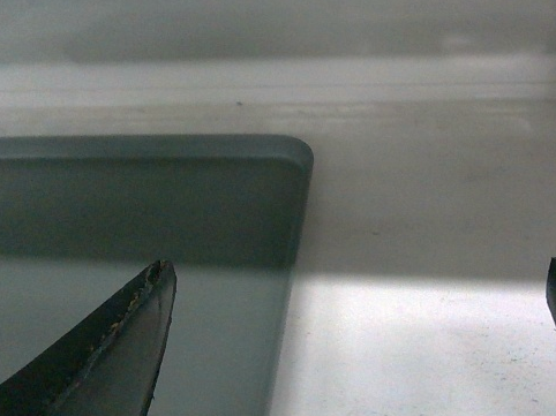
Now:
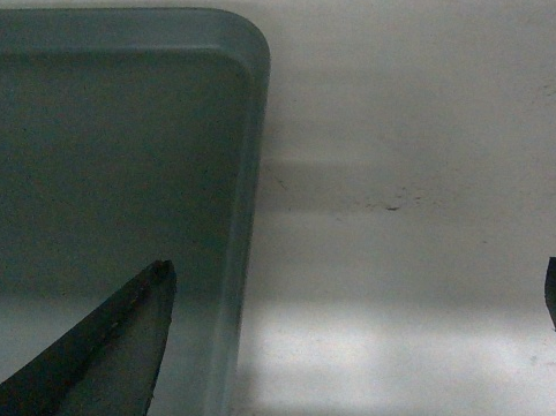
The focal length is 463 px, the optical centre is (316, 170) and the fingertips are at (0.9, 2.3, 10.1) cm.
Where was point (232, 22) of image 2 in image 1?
[293, 143]
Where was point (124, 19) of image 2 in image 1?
[232, 140]
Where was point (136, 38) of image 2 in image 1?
[236, 150]
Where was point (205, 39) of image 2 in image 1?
[277, 151]
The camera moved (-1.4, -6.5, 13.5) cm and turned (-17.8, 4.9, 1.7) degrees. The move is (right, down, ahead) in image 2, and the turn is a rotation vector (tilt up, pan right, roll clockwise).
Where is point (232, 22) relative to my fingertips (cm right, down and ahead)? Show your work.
Same point in image 1: (293, 143)
Lens distortion: small
With the camera's turn undone = (293, 143) rotated by (17.8, -4.9, -1.7) degrees = (247, -9)
Shift in y = -9 - 22 = -31 px
Pixels from centre = -9 - 170 = -179 px
Depth = (focal length × move down - pixels from centre × move ahead) / shift = (463 × (-6.5) - (-179) × 13.5) / (-31) = (-3009.5 - (-2416.5)) / (-31) = -593 / (-31) = 19.1 cm
Right of the camera = (x - centre x) × depth / focal length = (232 - 316) × 19.1 / 463 = -3.5 cm
Down from the camera = (y - centre y) × depth / focal length = (22 - 170) × 19.1 / 463 = -6.1 cm
From the fingertips = (right, down, depth) - fingertips = (-3.5, -6.1, 19.1) - (0.9, 2.3, 10.1) = (-4.4, -8.4, 9.0) cm
If I closed now, would that point be between the fingertips? no
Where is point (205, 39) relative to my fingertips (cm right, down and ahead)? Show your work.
Same point in image 1: (277, 151)
Lens distortion: small
With the camera's turn undone = (277, 151) rotated by (17.8, -4.9, -1.7) degrees = (230, 1)
Shift in y = 1 - 39 = -38 px
Pixels from centre = 1 - 170 = -169 px
Depth = (focal length × move down - pixels from centre × move ahead) / shift = (463 × (-6.5) - (-169) × 13.5) / (-38) = (-3009.5 - (-2281.5)) / (-38) = -728 / (-38) = 19.2 cm
Right of the camera = (x - centre x) × depth / focal length = (205 - 316) × 19.2 / 463 = -4.6 cm
Down from the camera = (y - centre y) × depth / focal length = (39 - 170) × 19.2 / 463 = -5.4 cm
From the fingertips = (right, down, depth) - fingertips = (-4.6, -5.4, 19.2) - (0.9, 2.3, 10.1) = (-5.5, -7.7, 9.1) cm
If I closed now, would that point be between the fingertips? no
